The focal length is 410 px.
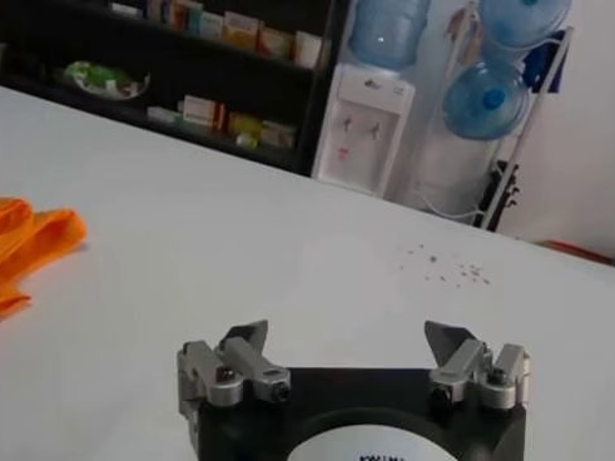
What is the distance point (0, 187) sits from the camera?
45.8 cm

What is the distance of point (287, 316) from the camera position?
37.0 centimetres

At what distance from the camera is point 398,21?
142.5cm

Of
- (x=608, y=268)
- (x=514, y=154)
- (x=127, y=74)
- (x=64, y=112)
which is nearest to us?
(x=608, y=268)

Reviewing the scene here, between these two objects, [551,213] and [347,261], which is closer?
[347,261]

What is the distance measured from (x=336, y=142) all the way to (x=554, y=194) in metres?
1.095

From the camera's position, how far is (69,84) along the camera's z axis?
1855mm

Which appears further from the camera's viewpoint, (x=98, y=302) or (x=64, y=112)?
(x=64, y=112)

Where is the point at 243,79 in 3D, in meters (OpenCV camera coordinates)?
(-0.290, -0.691, 1.896)

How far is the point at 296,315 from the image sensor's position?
374 millimetres

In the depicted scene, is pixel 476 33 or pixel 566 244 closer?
pixel 476 33

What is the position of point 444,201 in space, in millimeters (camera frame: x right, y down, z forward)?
(671, -144, 1976)

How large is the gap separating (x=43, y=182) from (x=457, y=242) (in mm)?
535

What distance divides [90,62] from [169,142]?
152.4cm

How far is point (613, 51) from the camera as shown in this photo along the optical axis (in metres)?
1.573

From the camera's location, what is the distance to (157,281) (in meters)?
0.375

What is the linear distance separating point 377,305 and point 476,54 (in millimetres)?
1375

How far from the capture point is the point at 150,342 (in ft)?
1.023

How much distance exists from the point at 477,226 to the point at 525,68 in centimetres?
63.8

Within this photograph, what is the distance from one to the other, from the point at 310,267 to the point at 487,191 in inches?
62.78

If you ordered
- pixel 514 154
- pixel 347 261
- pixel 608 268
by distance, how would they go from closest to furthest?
pixel 347 261 < pixel 608 268 < pixel 514 154

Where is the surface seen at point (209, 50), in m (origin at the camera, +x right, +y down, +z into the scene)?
(-0.439, -0.813, 1.877)

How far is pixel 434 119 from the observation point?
1517mm
